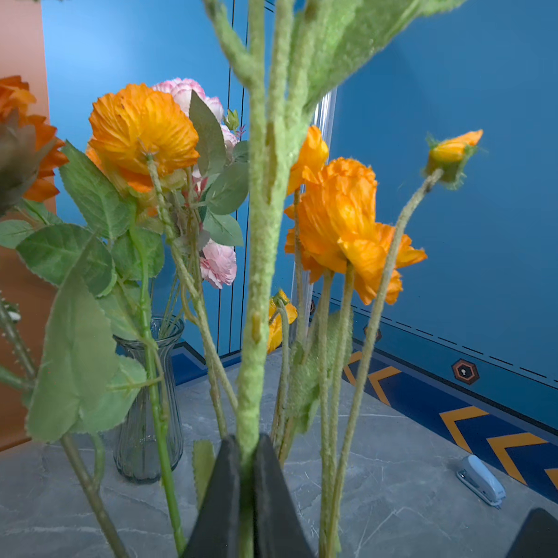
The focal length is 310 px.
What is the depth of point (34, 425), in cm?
10.3
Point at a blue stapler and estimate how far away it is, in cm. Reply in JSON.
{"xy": [473, 473], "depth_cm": 48.6}
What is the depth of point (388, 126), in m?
0.684
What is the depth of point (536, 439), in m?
0.541
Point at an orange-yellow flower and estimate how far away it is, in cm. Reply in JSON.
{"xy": [142, 126], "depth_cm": 17.5}
